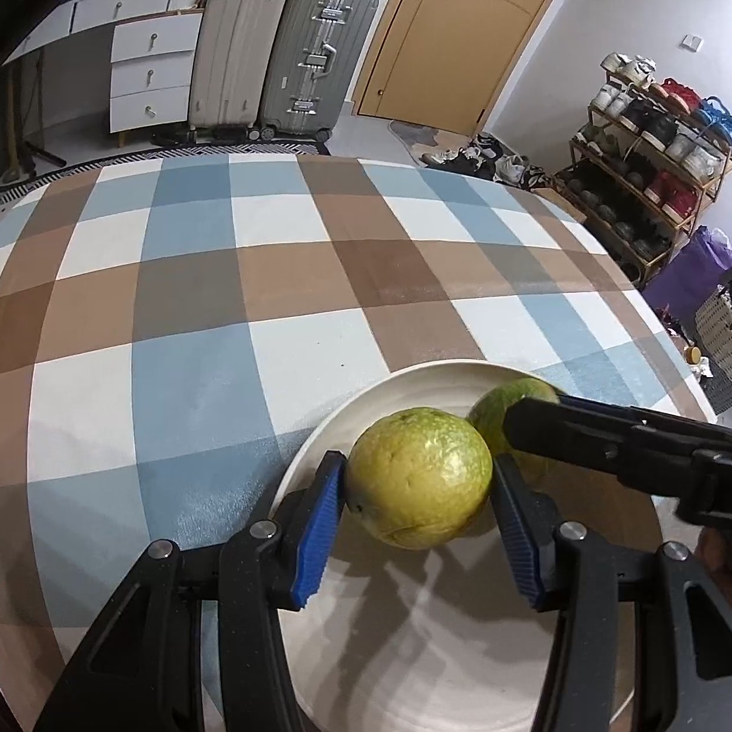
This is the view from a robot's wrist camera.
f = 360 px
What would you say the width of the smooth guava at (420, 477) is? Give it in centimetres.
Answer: about 4.8 cm
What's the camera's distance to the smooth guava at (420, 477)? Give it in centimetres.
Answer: about 10.9 cm
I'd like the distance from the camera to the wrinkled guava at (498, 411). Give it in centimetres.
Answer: about 15.6 cm
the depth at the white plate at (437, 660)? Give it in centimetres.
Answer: about 12.6 cm
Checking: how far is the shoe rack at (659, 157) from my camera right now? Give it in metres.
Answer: about 1.197 m
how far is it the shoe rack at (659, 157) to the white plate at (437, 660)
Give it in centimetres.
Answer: about 191.3 cm
